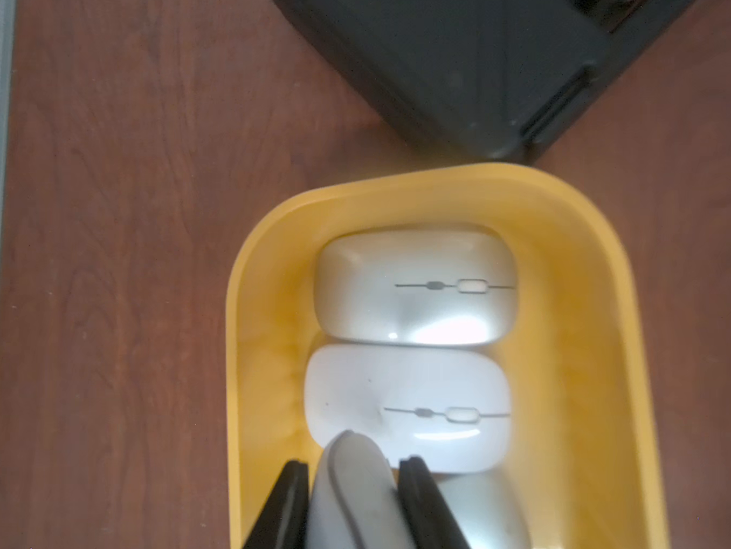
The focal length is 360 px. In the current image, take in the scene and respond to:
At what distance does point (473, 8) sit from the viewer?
0.16 metres

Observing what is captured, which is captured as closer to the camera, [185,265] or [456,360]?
[456,360]

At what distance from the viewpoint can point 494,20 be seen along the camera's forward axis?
0.16 metres

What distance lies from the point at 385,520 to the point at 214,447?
0.701ft

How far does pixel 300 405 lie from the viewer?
0.22m

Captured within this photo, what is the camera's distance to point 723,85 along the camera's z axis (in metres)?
0.19

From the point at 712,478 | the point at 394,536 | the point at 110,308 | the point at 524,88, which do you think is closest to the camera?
the point at 394,536

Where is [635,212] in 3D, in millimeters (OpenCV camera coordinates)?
(145, -31, 198)

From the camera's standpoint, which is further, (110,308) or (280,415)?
(110,308)

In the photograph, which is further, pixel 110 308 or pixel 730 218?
pixel 110 308

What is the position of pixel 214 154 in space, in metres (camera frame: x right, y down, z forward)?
(-0.110, -0.081, 0.257)

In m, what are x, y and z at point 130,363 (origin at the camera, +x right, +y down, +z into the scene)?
(-0.173, 0.061, 0.263)

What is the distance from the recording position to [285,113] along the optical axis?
24.6cm

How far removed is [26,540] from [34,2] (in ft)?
1.38

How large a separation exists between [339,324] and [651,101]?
0.20 meters

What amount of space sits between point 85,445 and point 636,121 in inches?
16.29

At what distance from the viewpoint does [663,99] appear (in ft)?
0.65

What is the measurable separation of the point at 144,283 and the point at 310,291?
0.445 ft

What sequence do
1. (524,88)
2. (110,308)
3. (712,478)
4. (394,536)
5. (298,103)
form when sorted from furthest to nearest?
(110,308)
(298,103)
(712,478)
(524,88)
(394,536)

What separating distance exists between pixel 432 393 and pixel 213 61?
26.3cm

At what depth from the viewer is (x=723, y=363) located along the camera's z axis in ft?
0.61

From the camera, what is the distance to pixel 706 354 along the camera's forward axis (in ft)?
0.61

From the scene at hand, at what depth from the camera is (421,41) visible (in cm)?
16.2
